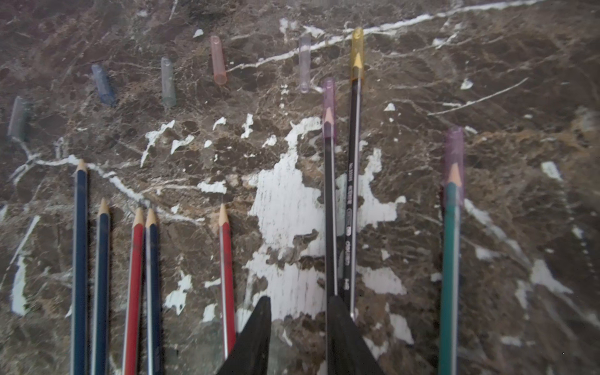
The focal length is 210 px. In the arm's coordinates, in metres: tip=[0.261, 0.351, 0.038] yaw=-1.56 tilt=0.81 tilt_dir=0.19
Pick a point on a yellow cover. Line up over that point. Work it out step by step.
Yellow cover: at (358, 55)
Spot straight below the gripper: (307, 298)
Offset right in the image ≈ 0.041 m
Offset up in the image ≈ 0.158 m
Image right, in the arm's axes = (cos(yaw), sin(yaw)) = (cos(-1.56), sin(-1.56)) = (0.011, -1.000)
Image up, in the arm's axes = (-sin(yaw), cos(yaw)) = (1.000, 0.011)
Move = offset right * image right + offset up * image up = 0.041 * (0.011, -1.000) + 0.158 * (1.000, 0.011) = (0.158, -0.039) m
New position = tip + move = (0.261, 0.351) + (0.158, -0.039) = (0.419, 0.312) m
Distance to move = sqrt(0.158^2 + (-0.039)^2) = 0.163 m
Lined up already (within 0.02 m)? 0.163 >= 0.02, so no
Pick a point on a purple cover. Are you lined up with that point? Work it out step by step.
Purple cover: at (329, 107)
Spot straight below the gripper: (307, 298)
Offset right in the image ≈ 0.017 m
Offset up in the image ≈ 0.116 m
Image right, in the arm's axes = (cos(yaw), sin(yaw)) = (cos(-1.56), sin(-1.56)) = (0.011, -1.000)
Image up, in the arm's axes = (-sin(yaw), cos(yaw)) = (1.000, 0.011)
Move = offset right * image right + offset up * image up = 0.017 * (0.011, -1.000) + 0.116 * (1.000, 0.011) = (0.116, -0.016) m
New position = tip + move = (0.261, 0.351) + (0.116, -0.016) = (0.377, 0.335) m
Distance to move = sqrt(0.116^2 + (-0.016)^2) = 0.117 m
Lined up (within 0.02 m)? 0.117 >= 0.02, so no
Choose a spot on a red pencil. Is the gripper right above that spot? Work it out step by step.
Red pencil: at (226, 259)
Spot straight below the gripper: (307, 298)
Offset right in the image ≈ -0.050 m
Offset up in the image ≈ 0.020 m
Image right, in the arm's axes = (cos(yaw), sin(yaw)) = (cos(-1.56), sin(-1.56)) = (0.011, -1.000)
Image up, in the arm's axes = (-sin(yaw), cos(yaw)) = (1.000, 0.011)
Move = offset right * image right + offset up * image up = -0.050 * (0.011, -1.000) + 0.020 * (1.000, 0.011) = (0.019, 0.050) m
New position = tip + move = (0.261, 0.351) + (0.019, 0.050) = (0.280, 0.401) m
Distance to move = sqrt(0.019^2 + 0.050^2) = 0.053 m
Lined up (within 0.02 m)? 0.053 >= 0.02, so no
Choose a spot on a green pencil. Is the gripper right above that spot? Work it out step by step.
Green pencil: at (449, 259)
Spot straight below the gripper: (307, 298)
Offset right in the image ≈ 0.077 m
Offset up in the image ≈ 0.020 m
Image right, in the arm's axes = (cos(yaw), sin(yaw)) = (cos(-1.56), sin(-1.56)) = (0.011, -1.000)
Image up, in the arm's axes = (-sin(yaw), cos(yaw)) = (1.000, 0.011)
Move = offset right * image right + offset up * image up = 0.077 * (0.011, -1.000) + 0.020 * (1.000, 0.011) = (0.021, -0.077) m
New position = tip + move = (0.261, 0.351) + (0.021, -0.077) = (0.282, 0.274) m
Distance to move = sqrt(0.021^2 + (-0.077)^2) = 0.080 m
Lined up (within 0.02 m)? 0.080 >= 0.02, so no
